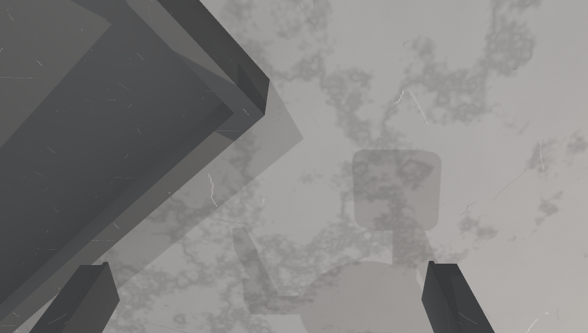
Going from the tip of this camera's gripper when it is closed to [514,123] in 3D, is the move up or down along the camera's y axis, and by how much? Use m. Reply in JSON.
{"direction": "up", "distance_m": 0.060}

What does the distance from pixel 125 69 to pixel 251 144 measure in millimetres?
74

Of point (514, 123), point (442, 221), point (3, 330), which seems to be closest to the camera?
point (3, 330)

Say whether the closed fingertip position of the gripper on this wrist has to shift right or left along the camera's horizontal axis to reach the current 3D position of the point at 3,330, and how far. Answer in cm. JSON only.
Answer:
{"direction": "left", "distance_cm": 13.4}

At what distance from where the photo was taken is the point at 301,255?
9.59 inches

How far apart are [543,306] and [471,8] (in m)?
0.221

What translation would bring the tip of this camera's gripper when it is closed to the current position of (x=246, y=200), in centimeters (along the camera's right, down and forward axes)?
(-2.1, -1.5, 10.9)

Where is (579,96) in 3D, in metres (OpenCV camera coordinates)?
(0.156, -0.038, 0.202)

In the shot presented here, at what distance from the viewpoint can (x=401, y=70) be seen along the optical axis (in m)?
0.193

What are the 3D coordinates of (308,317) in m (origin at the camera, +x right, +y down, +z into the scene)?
(0.010, 0.109, 0.268)

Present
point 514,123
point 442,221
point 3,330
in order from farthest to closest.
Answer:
point 442,221 > point 514,123 > point 3,330

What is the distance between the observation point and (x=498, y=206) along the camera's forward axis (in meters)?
0.231

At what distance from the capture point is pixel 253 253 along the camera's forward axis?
9.52 inches

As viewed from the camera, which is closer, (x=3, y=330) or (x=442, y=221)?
(x=3, y=330)

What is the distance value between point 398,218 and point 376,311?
0.263 ft

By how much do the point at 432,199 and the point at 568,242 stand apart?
103 mm

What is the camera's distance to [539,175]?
22.3cm

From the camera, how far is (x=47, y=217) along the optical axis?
22.2 cm

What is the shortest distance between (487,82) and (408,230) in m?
0.099

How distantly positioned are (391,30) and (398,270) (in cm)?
15.5

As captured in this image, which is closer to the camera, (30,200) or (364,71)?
(364,71)

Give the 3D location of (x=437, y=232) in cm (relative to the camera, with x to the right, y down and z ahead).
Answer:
(9.3, 4.2, 23.9)

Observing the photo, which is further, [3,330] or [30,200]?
[30,200]

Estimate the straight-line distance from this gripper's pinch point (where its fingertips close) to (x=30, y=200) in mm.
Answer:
179

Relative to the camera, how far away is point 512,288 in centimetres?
26.1

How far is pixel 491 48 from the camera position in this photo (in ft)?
0.624

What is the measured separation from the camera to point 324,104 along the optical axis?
200mm
